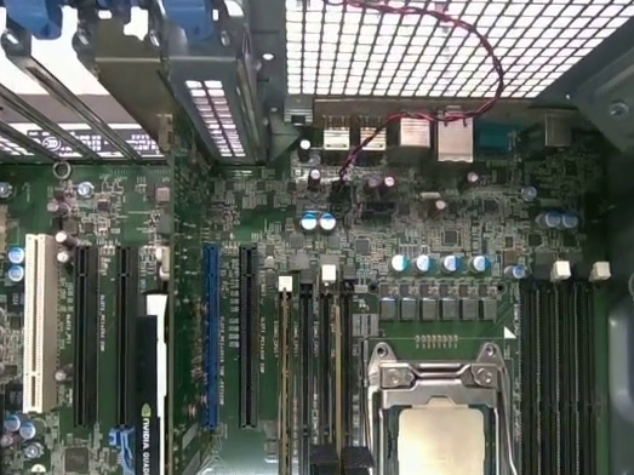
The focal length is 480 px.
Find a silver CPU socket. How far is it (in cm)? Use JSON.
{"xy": [444, 446], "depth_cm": 23.8}
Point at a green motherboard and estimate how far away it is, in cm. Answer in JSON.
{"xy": [432, 234], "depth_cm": 24.9}
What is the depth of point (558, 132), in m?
0.23
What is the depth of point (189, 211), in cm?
19.4
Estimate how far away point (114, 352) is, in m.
0.24
